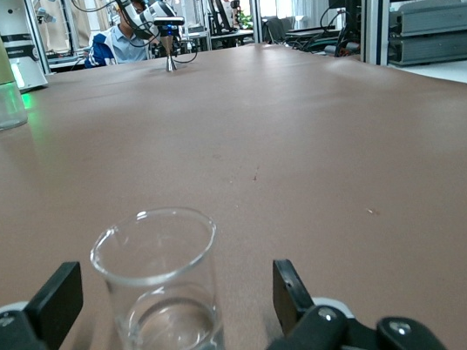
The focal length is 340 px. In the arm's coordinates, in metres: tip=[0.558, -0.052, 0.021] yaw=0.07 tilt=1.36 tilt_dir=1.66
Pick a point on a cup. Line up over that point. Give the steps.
Cup: at (152, 258)
Going straight down, the gripper lands at: (186, 312)
Gap right in the image ≈ -0.024 m
Gap up in the image ≈ 0.049 m
Image right, in the arm's axes = (cos(yaw), sin(yaw)) = (cos(0.07), sin(0.07)) = (0.998, 0.070)
Image up, in the arm's axes = (-sin(yaw), cos(yaw)) = (-0.070, 0.998)
Move = gap right × image right + gap up × image up = -0.024 × (0.998, 0.070) + 0.049 × (-0.070, 0.998) = (-0.027, 0.047) m
New position = tip + move = (0.558, -0.052) + (-0.027, 0.047) = (0.531, -0.005) m
Length of the move = √((-0.027)² + 0.047²) = 0.054 m
Lined up to begin with (within 0.02 m)? 0.054 ≥ 0.02, so no
